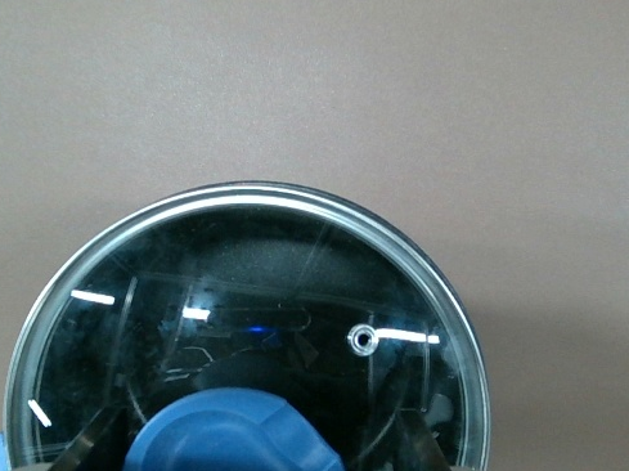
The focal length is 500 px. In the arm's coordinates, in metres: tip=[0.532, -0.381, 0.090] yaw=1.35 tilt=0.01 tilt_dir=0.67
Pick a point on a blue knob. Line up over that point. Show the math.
Blue knob: at (228, 463)
Going straight down, the gripper lands at: (262, 423)
Gap right in the image ≈ -0.007 m
Gap up in the image ≈ 0.005 m, after correcting for the viewing angle (in raw pixels, the point is below the landing spot)
Image right, in the arm's axes = (cos(yaw), sin(yaw)) = (cos(1.35), sin(1.35)) = (0.219, 0.976)
Image up, in the arm's axes = (-sin(yaw), cos(yaw)) = (-0.976, 0.219)
Move = gap right * image right + gap up * image up = -0.007 * (0.219, 0.976) + 0.005 * (-0.976, 0.219) = (-0.006, -0.006) m
Target = tip + move = (0.532, -0.381) + (-0.006, -0.006) = (0.526, -0.387) m
Distance to move = sqrt((-0.006)^2 + (-0.006)^2) = 0.008 m
Lined up to begin with (within 0.02 m)? 0.008 < 0.02, so yes
